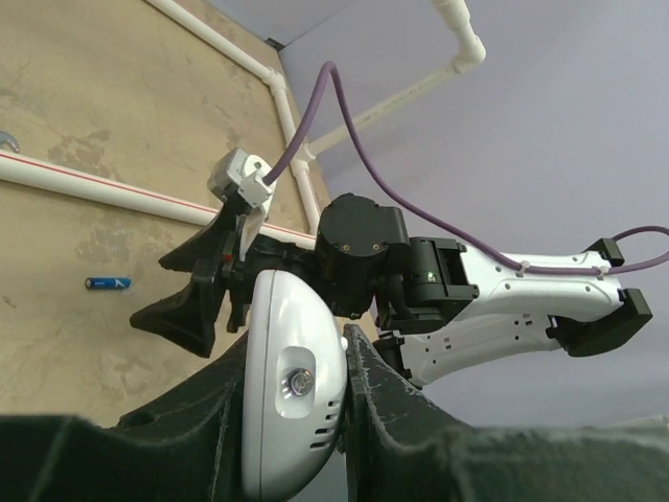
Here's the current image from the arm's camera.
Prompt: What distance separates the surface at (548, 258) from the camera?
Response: 46.6 cm

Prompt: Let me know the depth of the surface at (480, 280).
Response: 41.4 cm

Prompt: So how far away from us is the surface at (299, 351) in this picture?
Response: 8.8 cm

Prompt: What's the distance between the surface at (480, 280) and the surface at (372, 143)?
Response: 65.4 cm

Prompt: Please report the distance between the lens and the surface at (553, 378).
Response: 82.9 cm

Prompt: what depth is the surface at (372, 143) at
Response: 100.9 cm

